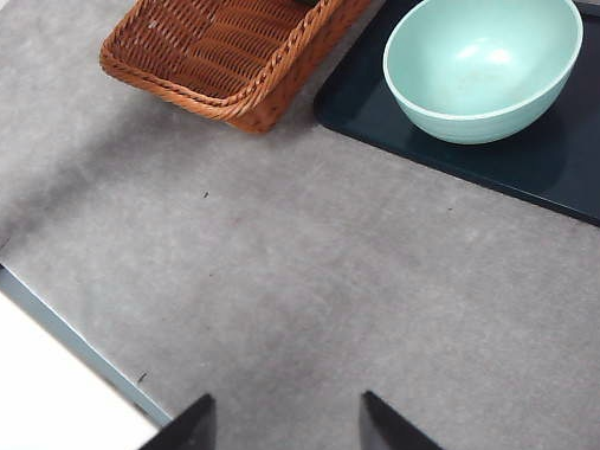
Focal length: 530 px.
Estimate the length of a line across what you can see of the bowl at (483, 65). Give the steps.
Physical size ≈ 11.0 cm
Edge pixels: (384, 72), (571, 72)
Size in pixels = 571 - 384 = 187 px
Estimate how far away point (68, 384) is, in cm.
41.3
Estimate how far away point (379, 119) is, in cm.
41.6
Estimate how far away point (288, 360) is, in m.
0.358
